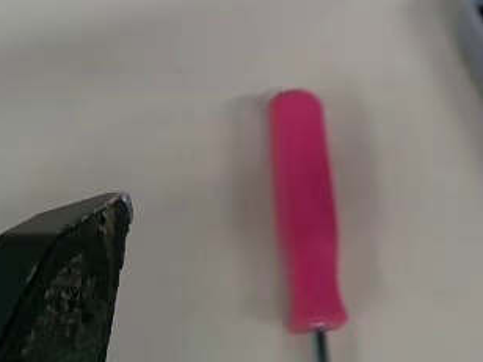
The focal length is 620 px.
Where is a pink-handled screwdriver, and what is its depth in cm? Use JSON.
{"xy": [298, 140], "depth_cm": 21.4}
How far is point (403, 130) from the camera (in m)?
0.231
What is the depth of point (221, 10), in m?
0.253
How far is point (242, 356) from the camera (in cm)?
18.5
